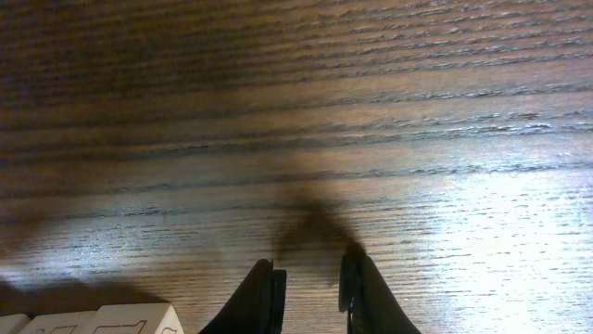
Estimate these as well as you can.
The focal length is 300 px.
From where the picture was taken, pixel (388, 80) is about 0.08 m away.
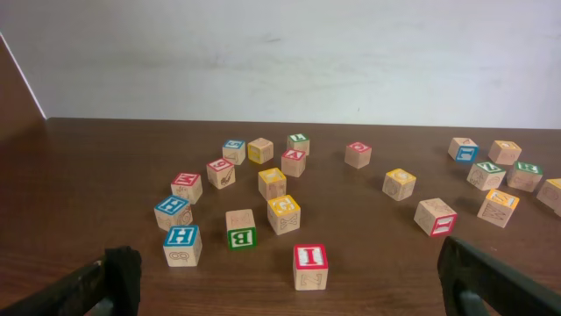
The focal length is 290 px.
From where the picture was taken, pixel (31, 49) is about 0.57 m away.
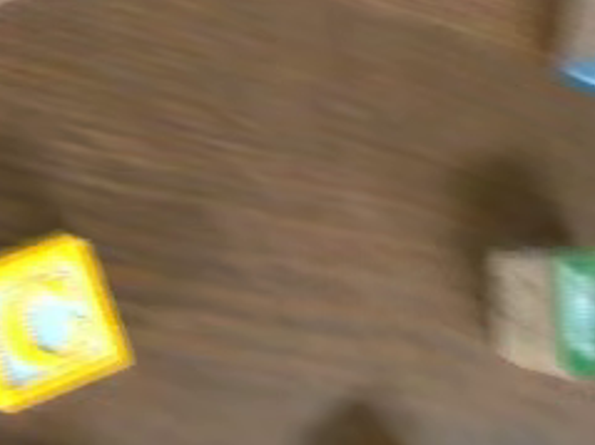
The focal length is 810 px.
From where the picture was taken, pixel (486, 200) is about 0.24 m away.
